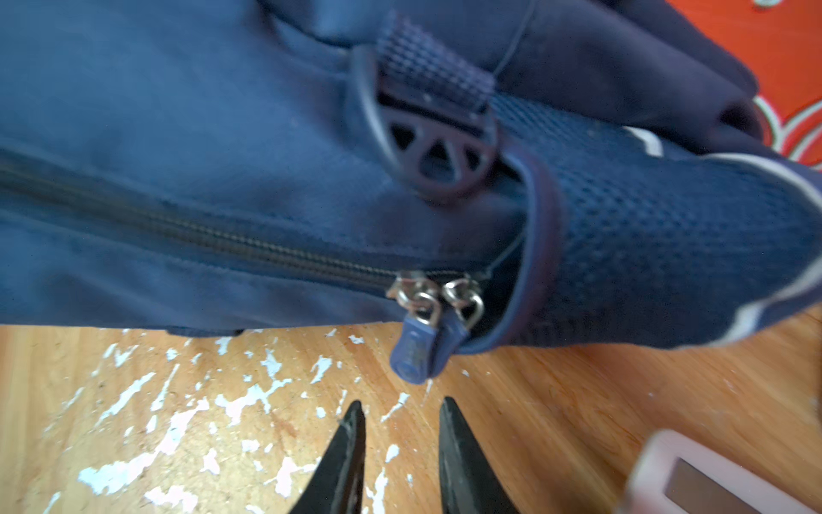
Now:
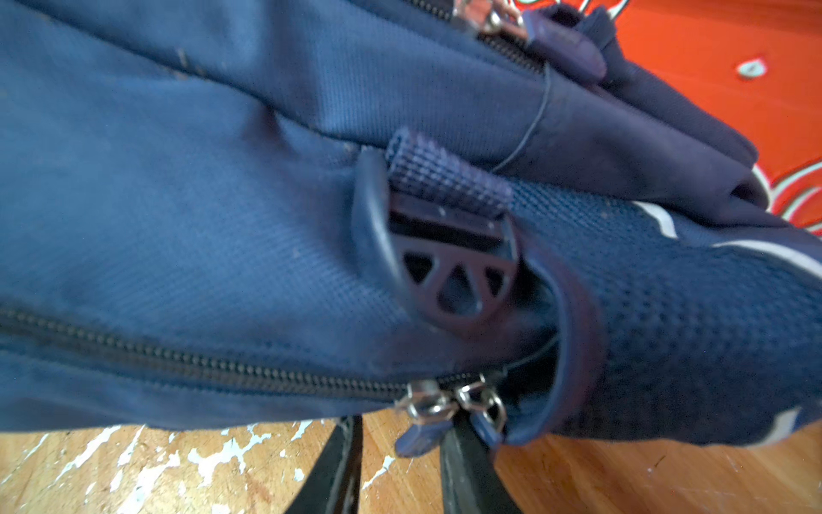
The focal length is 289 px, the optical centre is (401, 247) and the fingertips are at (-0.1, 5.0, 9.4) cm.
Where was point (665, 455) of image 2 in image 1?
[666, 381]
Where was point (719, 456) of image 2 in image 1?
[717, 380]
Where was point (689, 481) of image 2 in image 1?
[688, 403]
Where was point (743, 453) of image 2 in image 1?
[739, 375]
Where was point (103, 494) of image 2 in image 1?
[141, 436]
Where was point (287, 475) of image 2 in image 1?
[309, 413]
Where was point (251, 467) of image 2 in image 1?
[275, 408]
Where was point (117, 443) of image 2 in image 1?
[149, 392]
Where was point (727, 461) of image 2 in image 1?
[724, 384]
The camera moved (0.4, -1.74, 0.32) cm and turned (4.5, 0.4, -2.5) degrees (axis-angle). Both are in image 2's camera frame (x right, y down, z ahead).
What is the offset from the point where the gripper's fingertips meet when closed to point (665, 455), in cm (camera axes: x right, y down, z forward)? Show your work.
Same point in image 1: (666, 381)
Lens distortion: small, but non-square pixels can throw off triangulation
Depth ≈ 18.3 cm
Right of the camera ≈ 16.9 cm
Down from the camera ≈ 12.4 cm
From the fingertips = (right, down, depth) - fingertips = (16.9, 12.4, 18.3) - (-0.1, 5.0, 9.4) = (17.0, 7.4, 8.9) cm
Between the fingers? no
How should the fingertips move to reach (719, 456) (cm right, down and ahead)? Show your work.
Same point in image 1: (717, 380)
Lens distortion: small, but non-square pixels can throw off triangulation
Depth ≈ 18.3 cm
Right of the camera ≈ 20.3 cm
Down from the camera ≈ 12.4 cm
From the fingertips = (right, down, depth) - fingertips = (20.3, 12.4, 18.3) - (-0.1, 5.0, 9.4) = (20.4, 7.4, 8.9) cm
Between the fingers? no
